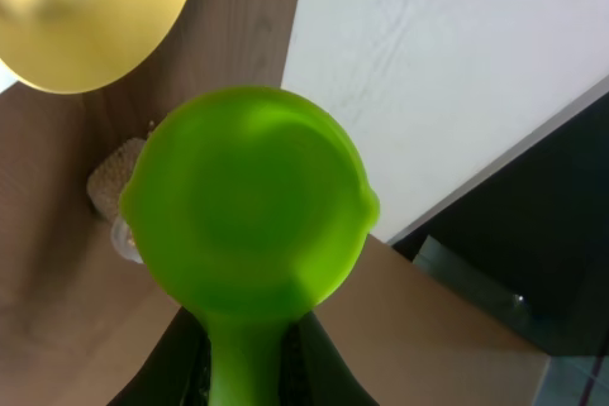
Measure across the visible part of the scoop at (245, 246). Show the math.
Physical size ≈ 4.3 cm
Opposite edges: (162, 285), (370, 188)
Size in pixels = √((370 - 162)² + (285 - 188)²) = 230 px
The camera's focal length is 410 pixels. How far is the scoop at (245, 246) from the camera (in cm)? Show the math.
Depth = focal length × physical size / size in pixels = 410 × 4.3 / 230 = 7.7 cm
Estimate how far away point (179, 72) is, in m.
0.443
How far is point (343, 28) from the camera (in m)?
0.563
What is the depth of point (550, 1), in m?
0.383
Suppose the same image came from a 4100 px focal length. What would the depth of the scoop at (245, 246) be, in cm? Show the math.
Depth = focal length × physical size / size in pixels = 4100 × 4.3 / 230 = 76.7 cm
